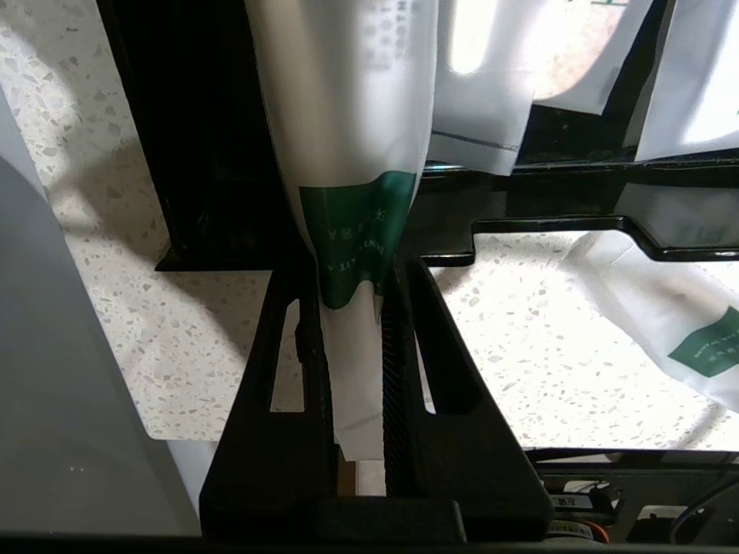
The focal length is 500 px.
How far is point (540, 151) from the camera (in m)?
0.151
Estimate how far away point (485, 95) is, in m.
0.134
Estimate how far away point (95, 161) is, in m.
0.178
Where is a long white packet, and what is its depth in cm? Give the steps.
Location: (708, 337)
Edges: (666, 373), (725, 287)
Size in the image = √((725 - 666)² + (373 - 287)²) = 104 px
True size ≈ 4.0 cm
Depth = focal length · true size / size in the image = 500 · 4.0 / 104 = 19.2 cm
